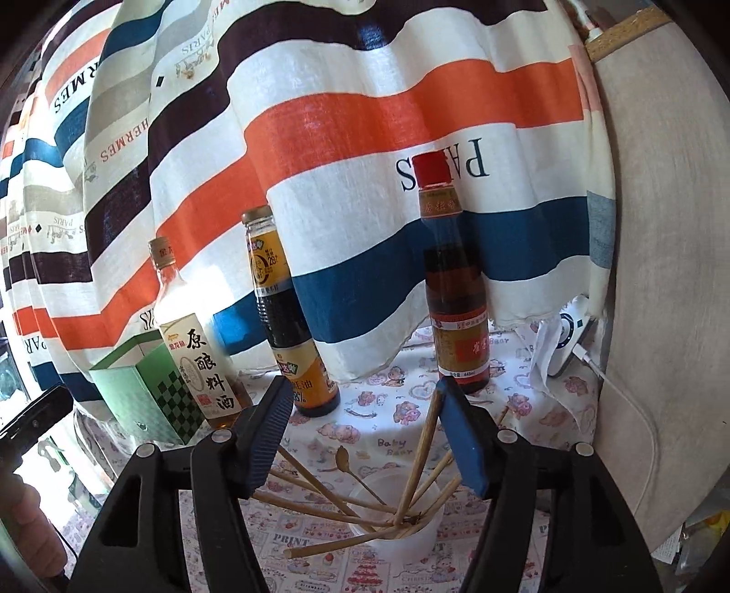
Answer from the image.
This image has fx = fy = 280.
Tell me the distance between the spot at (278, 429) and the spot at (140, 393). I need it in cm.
31.5 centimeters
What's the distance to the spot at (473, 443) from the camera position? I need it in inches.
2.9 inches
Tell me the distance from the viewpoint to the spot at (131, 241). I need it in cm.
29.9 centimeters
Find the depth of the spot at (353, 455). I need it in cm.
28.9 centimeters
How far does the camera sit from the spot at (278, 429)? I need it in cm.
9.5 centimeters
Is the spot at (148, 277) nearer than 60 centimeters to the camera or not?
yep
